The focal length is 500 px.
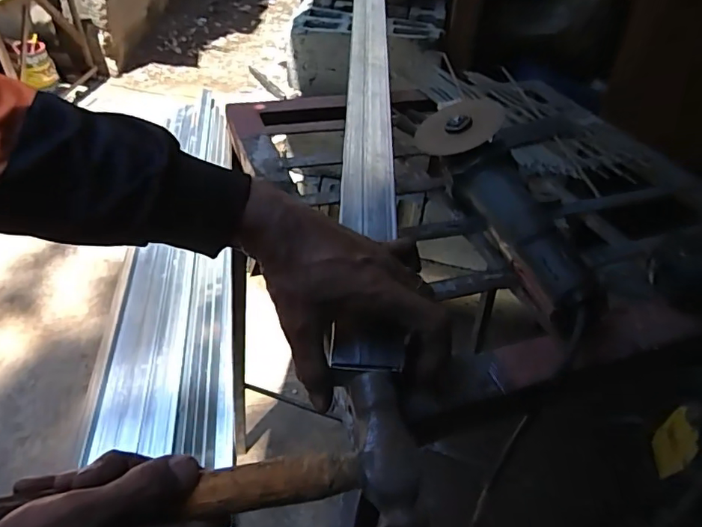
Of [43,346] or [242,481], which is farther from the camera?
[43,346]

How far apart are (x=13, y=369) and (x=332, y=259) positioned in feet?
4.873

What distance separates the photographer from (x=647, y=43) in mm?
1357

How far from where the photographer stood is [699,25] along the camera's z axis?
50.47 inches

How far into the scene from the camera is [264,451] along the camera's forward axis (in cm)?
127.5

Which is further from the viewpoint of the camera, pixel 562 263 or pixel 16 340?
pixel 16 340

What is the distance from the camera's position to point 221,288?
5.856ft

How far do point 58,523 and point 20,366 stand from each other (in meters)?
1.467

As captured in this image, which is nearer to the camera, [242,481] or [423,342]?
[242,481]

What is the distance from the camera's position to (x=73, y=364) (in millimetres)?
1447

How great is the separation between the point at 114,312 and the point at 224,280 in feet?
1.201

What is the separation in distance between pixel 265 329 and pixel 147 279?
17.26 inches

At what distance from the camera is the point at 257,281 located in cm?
177.1

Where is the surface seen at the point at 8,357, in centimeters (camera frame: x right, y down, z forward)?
(-99.1, 27.2, 146.0)

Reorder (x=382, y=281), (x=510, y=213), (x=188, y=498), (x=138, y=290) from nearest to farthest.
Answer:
(x=188, y=498) < (x=382, y=281) < (x=510, y=213) < (x=138, y=290)

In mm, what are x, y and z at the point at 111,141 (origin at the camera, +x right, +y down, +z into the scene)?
(-145, -74, 305)

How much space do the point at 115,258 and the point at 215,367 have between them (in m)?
0.682

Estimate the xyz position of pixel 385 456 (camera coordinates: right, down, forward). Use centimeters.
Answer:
(2.0, 11.2, 29.3)

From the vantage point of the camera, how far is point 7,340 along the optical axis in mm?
1491

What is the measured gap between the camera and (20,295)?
163.9cm

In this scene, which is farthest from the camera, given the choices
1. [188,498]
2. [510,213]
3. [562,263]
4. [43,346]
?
[43,346]

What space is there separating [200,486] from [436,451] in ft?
2.628

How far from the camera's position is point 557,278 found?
1.259 feet
